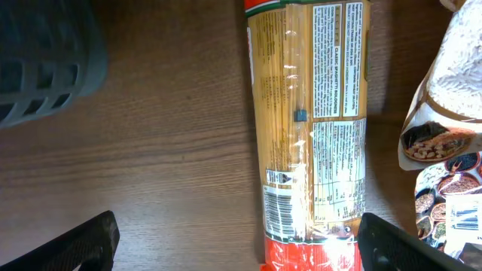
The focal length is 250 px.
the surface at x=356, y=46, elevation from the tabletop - 0.030 meters.
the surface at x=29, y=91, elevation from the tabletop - 0.087 meters.
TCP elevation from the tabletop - 0.132 meters.
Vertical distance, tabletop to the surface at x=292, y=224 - 0.036 meters.
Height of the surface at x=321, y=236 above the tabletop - 0.034 meters.
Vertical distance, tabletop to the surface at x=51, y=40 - 0.067 meters.
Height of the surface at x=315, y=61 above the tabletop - 0.034 meters.
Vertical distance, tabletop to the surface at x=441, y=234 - 0.036 meters.
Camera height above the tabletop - 0.214 meters.
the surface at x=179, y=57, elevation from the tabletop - 0.000 meters.
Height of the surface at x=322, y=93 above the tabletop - 0.033 meters.
